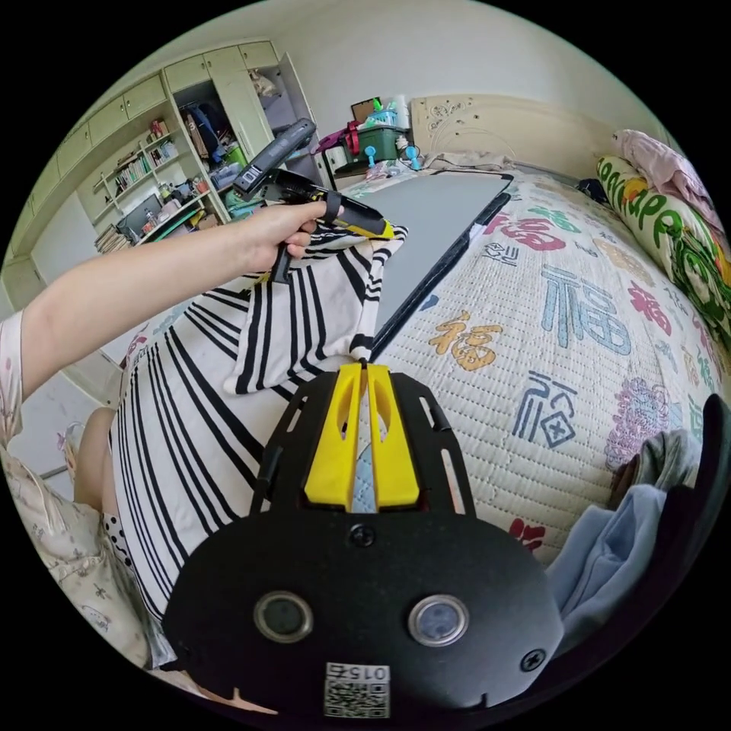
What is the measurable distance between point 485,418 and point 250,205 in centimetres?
385.4

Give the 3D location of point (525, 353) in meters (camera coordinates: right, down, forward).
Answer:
(0.218, -0.023, 0.244)

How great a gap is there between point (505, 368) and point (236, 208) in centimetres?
378.5

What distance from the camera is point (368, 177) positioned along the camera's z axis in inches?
58.40

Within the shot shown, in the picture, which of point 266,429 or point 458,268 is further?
point 458,268

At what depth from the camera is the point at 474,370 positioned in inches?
9.88

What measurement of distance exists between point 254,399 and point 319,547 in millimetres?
284

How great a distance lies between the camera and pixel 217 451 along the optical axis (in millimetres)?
248

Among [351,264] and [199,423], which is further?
[351,264]

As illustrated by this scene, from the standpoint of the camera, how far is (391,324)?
30.3cm

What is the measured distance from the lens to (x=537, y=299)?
11.37 inches

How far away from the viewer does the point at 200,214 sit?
2085mm

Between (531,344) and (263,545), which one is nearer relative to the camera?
(263,545)

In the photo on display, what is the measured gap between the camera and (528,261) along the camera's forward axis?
13.60 inches

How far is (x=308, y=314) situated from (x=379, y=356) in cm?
15.2

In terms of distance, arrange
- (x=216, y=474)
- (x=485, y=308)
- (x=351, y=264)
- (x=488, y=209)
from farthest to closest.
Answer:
(x=488, y=209) > (x=351, y=264) > (x=485, y=308) > (x=216, y=474)

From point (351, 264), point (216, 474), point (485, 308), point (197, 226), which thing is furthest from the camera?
point (197, 226)

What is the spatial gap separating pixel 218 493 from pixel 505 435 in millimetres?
356

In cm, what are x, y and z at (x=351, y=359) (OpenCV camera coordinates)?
(-1.8, -1.4, 26.4)

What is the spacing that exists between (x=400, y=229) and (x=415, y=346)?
0.334 metres

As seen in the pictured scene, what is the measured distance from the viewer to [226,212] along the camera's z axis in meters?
2.164

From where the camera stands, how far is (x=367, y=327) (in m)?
0.293

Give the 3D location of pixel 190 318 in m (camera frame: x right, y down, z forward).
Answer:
(-0.561, -0.167, 0.537)
